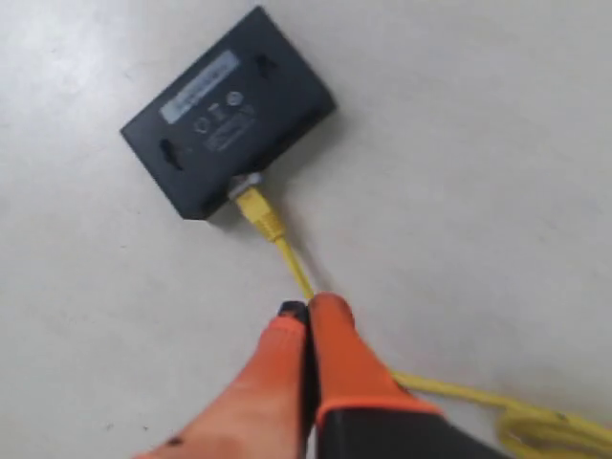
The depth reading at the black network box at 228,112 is 203 millimetres.
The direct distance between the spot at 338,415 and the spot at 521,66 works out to 182 millimetres.
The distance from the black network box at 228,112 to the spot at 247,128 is 11 millimetres.
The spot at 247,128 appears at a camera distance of 201 millimetres.
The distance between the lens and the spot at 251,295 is 224 millimetres.
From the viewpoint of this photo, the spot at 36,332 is 249 millimetres away.
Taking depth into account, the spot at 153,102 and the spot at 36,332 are 138 millimetres apart.
